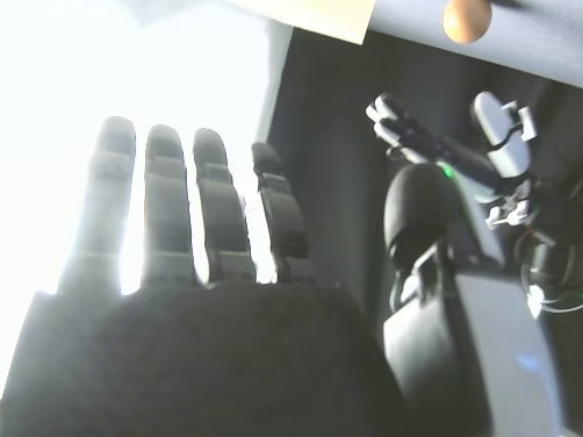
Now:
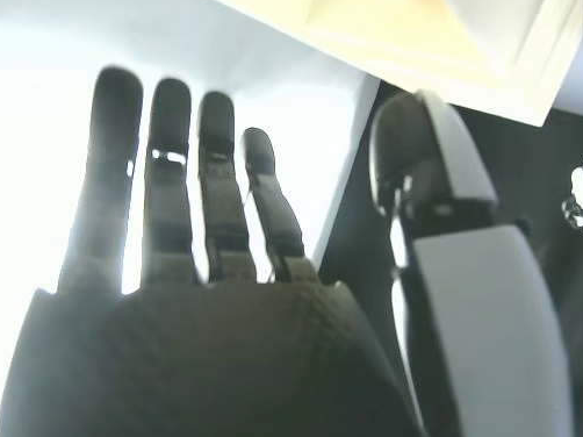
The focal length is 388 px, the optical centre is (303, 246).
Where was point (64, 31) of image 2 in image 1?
out of view
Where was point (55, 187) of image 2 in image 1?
out of view
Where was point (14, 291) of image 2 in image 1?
out of view
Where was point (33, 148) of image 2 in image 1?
out of view
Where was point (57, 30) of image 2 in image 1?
out of view
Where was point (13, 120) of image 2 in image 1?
out of view
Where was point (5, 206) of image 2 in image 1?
out of view
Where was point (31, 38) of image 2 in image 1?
out of view
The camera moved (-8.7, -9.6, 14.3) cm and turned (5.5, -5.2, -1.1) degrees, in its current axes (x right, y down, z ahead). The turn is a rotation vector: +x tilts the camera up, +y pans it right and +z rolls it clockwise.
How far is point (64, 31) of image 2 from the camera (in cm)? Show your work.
Same point in image 1: out of view, so can't triangulate
Estimated depth ≈ 39.8 cm
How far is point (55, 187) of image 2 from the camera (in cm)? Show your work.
Same point in image 1: out of view, so can't triangulate
Estimated depth ≈ 45.8 cm
